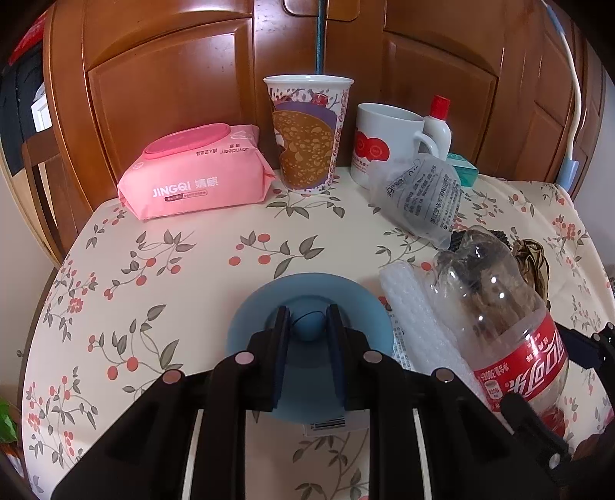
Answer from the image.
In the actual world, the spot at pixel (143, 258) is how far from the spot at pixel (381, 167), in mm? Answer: 246 millimeters
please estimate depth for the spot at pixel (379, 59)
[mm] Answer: 205 millimeters
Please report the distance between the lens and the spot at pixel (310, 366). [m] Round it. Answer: 0.11 meters
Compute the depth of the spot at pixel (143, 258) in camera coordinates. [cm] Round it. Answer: 19 centimeters
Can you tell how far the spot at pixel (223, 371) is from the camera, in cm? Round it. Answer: 7 centimeters
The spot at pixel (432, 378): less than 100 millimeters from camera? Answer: yes
